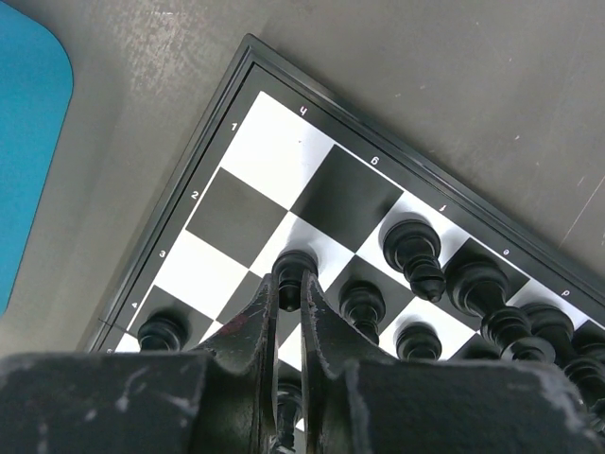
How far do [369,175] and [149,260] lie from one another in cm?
11.1

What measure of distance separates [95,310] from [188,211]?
105 millimetres

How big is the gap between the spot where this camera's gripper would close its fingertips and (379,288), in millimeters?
46

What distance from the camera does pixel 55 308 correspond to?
0.221 m

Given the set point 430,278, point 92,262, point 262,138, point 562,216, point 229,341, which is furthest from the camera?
point 92,262

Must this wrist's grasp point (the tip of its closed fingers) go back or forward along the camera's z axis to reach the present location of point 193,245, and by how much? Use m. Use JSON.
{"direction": "forward", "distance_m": 0.025}

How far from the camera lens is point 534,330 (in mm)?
159

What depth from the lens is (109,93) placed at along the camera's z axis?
172mm

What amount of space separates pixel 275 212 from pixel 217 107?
0.162ft

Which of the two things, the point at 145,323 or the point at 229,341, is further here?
the point at 145,323

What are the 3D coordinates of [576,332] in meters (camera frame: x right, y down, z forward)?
(0.128, 0.048, 0.172)

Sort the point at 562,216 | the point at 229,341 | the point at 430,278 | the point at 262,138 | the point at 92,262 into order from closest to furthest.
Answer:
the point at 229,341
the point at 430,278
the point at 262,138
the point at 562,216
the point at 92,262

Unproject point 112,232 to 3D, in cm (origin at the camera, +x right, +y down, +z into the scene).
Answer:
(-10.2, 0.1, 19.8)

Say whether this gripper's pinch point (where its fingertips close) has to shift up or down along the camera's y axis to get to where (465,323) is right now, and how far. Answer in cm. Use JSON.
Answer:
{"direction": "down", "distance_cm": 2.4}

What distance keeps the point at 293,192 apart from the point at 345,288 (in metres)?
0.051

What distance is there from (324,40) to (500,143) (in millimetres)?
90

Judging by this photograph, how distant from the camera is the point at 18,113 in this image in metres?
0.174

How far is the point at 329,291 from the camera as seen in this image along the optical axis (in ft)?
0.575

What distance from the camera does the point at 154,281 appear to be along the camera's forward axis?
18.3cm

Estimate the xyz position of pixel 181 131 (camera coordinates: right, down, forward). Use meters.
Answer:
(-0.057, -0.047, 0.175)

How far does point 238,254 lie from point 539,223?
14.4 centimetres

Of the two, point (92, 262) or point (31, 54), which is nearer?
point (31, 54)

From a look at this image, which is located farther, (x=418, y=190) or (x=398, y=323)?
(x=398, y=323)

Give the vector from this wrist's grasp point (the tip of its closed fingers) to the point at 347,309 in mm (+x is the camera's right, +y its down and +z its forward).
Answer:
(24, 16, 19)

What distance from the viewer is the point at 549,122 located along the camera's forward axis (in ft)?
0.523

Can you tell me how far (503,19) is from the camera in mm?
147

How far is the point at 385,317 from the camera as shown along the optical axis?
6.98 inches
